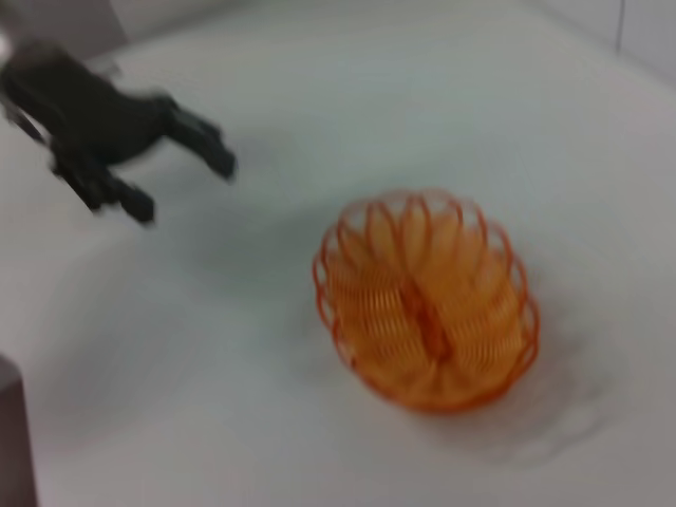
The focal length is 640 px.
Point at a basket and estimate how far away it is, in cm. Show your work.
Position in the image: (428, 311)
Edges: (331, 333), (523, 267)
Span in pixels = √((523 - 331)² + (333 - 267)²) = 203 px
Physical span ≈ 14.6 cm
Distance from the camera = focal length · physical span / span in pixels = 640 · 14.6 / 203 = 46.0 cm
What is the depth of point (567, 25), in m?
0.672
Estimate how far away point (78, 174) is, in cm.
42.4
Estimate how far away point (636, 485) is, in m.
0.346
